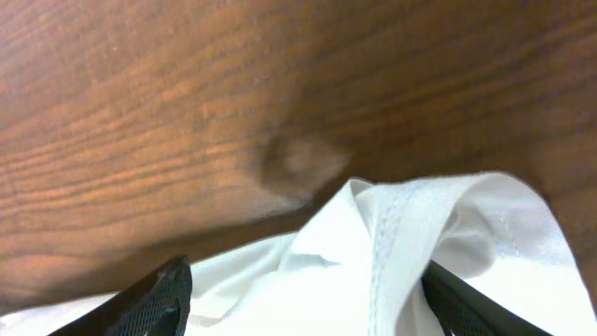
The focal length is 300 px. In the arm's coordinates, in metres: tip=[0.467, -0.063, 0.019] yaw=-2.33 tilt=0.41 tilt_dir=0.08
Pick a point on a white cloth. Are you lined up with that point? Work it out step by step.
White cloth: pixel (322, 280)
Going straight down, the gripper lands at: (314, 248)
Error right in the picture ≈ 0.002 m
Error up in the picture ≈ -0.014 m
Picture right, in the arm's axes = (cos(yaw), sin(yaw)) = (cos(-2.33), sin(-2.33)) = (-0.688, -0.725)
Picture up, in the arm's axes = (-sin(yaw), cos(yaw)) = (0.725, -0.688)
Move = error right × picture right + error up × picture up = 0.002 × (-0.688, -0.725) + (-0.014) × (0.725, -0.688) = (-0.012, 0.008) m
New position = tip + move = (0.467, -0.063) + (-0.012, 0.008) = (0.455, -0.055) m
Distance to move = √((-0.012)² + 0.008²) = 0.014 m
Lined up (within 0.02 m)? 0.014 < 0.02, so yes
